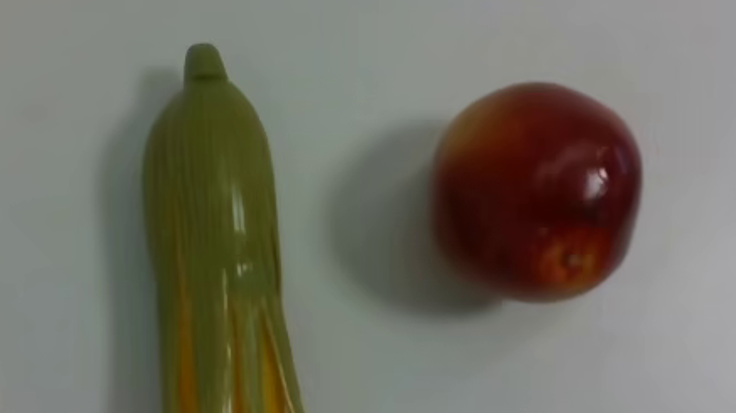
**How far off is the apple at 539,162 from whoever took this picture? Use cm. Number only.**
33.5

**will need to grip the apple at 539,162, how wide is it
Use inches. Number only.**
2.7

